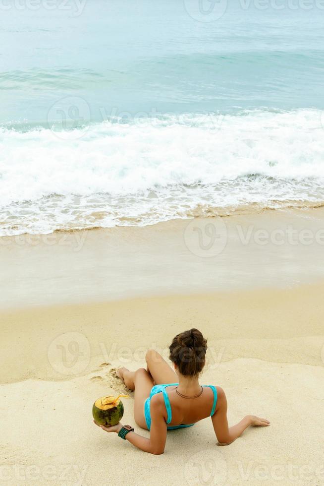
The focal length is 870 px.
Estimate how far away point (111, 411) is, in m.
5.445
